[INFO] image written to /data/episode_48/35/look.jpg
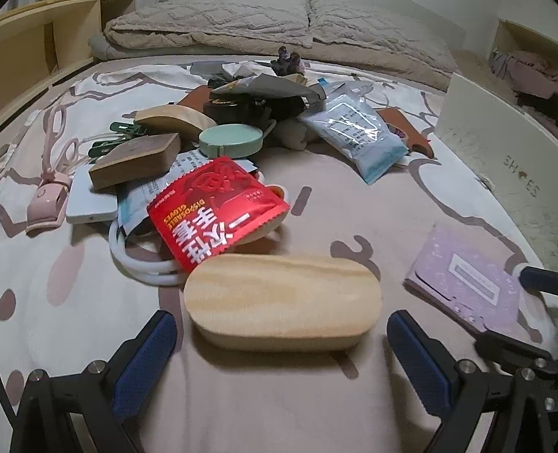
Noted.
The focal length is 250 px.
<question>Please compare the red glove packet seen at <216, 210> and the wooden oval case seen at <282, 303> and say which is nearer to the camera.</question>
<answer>wooden oval case</answer>
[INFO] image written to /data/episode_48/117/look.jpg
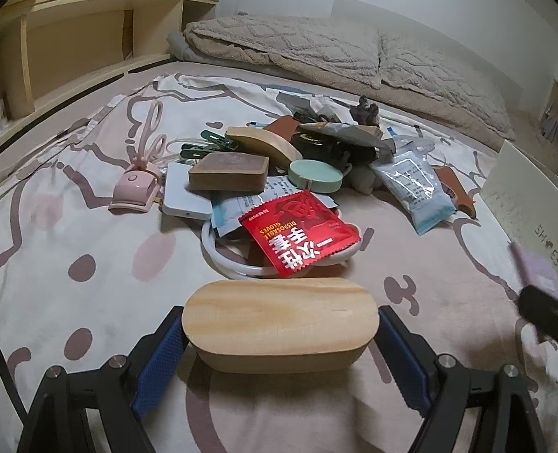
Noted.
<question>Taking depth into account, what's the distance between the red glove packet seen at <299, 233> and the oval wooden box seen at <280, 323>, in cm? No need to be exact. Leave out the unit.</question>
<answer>8</answer>
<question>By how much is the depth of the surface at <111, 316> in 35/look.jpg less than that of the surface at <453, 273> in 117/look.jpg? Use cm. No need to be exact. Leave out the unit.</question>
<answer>8</answer>
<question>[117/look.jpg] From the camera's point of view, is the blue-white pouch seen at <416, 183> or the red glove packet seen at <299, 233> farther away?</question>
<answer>blue-white pouch</answer>
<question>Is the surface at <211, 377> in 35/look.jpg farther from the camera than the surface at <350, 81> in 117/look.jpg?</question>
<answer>No.</answer>
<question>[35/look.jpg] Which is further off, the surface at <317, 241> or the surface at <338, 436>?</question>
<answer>surface at <317, 241></answer>
